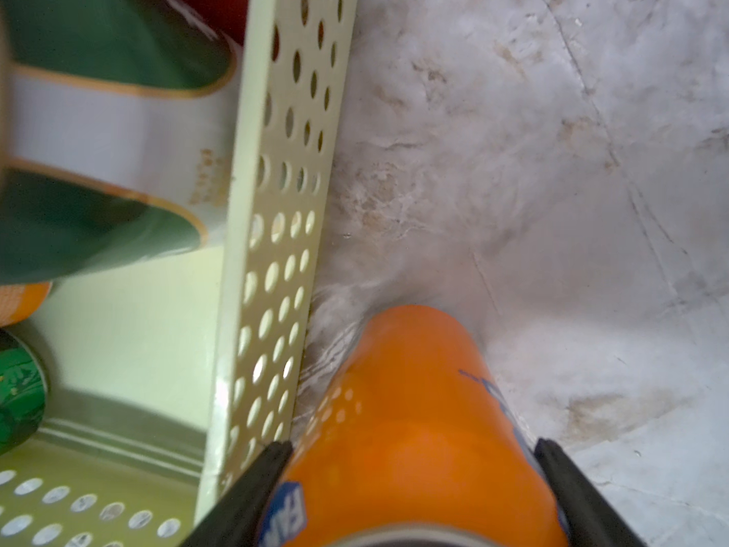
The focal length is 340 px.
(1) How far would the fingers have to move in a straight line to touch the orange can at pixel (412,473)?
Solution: 35 millimetres
